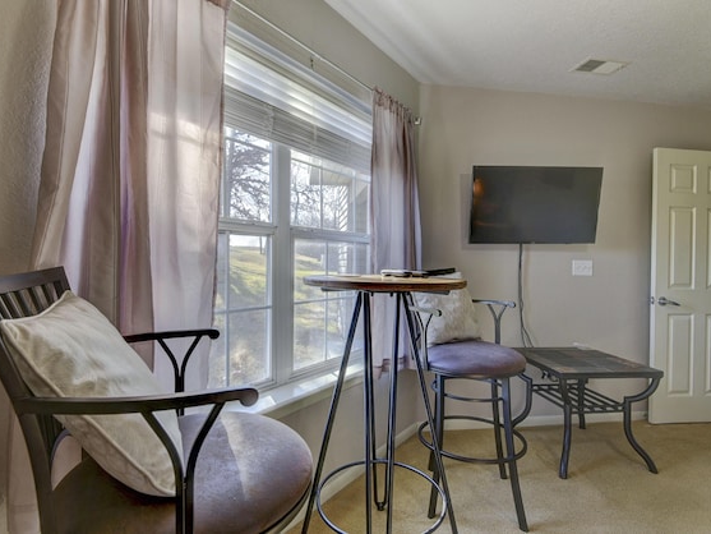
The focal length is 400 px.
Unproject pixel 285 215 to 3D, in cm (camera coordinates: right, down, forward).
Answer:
(-33, -24, 184)

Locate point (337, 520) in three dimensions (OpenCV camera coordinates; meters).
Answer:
(-0.08, 1.16, 1.82)

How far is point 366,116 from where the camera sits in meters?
2.27

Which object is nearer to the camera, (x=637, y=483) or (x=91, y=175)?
(x=91, y=175)

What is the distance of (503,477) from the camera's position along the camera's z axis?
86.9 inches

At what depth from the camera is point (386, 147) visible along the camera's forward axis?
2274 millimetres

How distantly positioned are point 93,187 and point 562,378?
2.40 metres

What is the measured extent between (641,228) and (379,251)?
223cm

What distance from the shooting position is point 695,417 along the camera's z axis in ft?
9.94

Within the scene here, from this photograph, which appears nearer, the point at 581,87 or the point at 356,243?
the point at 356,243

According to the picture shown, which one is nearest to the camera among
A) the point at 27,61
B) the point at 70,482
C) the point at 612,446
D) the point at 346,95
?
the point at 70,482

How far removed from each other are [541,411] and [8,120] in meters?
3.35

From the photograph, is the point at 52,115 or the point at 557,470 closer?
the point at 52,115

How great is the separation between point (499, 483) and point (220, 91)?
7.56ft

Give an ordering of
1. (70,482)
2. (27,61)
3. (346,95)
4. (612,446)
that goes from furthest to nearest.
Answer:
1. (612,446)
2. (346,95)
3. (27,61)
4. (70,482)

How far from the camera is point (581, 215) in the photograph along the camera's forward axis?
2.83 m

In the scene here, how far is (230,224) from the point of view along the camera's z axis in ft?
5.22

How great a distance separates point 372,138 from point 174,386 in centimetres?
162

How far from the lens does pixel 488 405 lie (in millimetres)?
2893

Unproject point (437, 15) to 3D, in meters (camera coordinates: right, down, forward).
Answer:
(0.41, -1.27, 2.01)

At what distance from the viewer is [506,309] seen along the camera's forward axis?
291 centimetres

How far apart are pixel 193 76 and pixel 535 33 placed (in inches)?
73.4

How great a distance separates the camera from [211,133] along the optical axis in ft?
4.15
